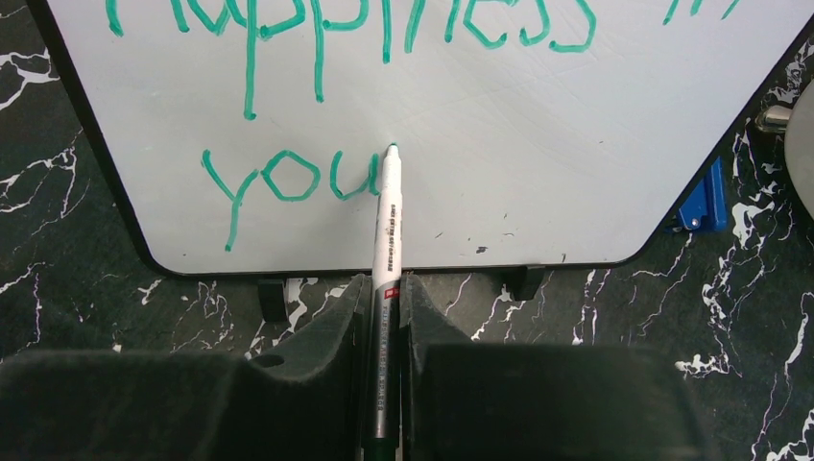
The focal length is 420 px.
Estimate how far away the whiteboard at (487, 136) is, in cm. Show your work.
Physical size ≈ 28.2 cm
Endpoints: (104, 136), (720, 136)
Size in the image = 720 - 104 = 616 px
Depth = focal length * physical size / size in the image = 420 * 28.2 / 616 = 19.2 cm
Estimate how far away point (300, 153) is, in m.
0.182
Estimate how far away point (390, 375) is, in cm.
11.4
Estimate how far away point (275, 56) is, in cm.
15.2
